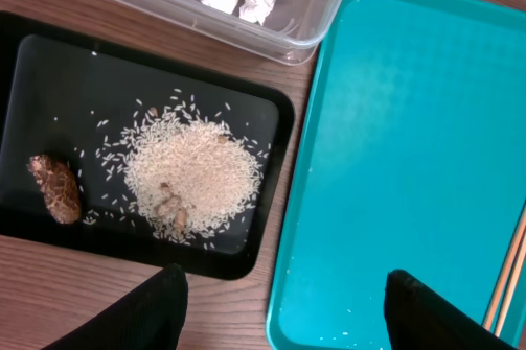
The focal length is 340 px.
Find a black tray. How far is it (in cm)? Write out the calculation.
Pixel: (48, 73)
Edge pixels: (87, 250), (140, 51)
Size in pixels = sqrt((140 - 87)^2 + (250 - 51)^2) = 206 px
Physical size: about 19.8 cm
Distance from the camera = focal length * physical size / size in pixels = 340 * 19.8 / 206 = 32.7 cm
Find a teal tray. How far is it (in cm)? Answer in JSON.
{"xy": [457, 77], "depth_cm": 36.2}
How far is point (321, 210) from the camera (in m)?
0.365
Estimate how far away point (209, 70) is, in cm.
32.4
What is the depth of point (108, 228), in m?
0.338
